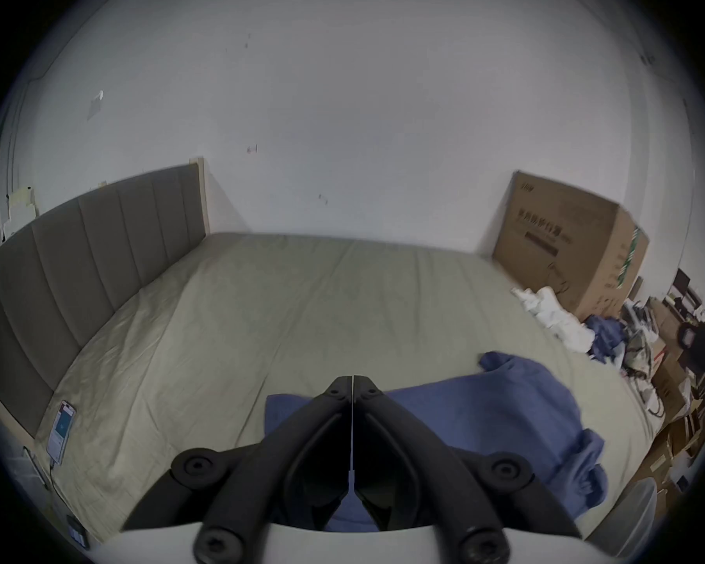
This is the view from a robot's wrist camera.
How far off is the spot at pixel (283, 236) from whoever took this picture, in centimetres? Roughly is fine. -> Its depth is about 96 centimetres.
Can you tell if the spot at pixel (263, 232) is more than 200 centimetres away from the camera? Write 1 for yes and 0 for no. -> 0
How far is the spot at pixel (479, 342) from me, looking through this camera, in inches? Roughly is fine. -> 19 inches.
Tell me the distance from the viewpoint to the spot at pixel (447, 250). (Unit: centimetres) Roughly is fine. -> Maybe 103 centimetres.
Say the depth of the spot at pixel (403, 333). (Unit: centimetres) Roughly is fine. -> It's about 49 centimetres away.
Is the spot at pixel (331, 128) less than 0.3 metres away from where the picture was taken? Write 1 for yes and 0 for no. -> 0
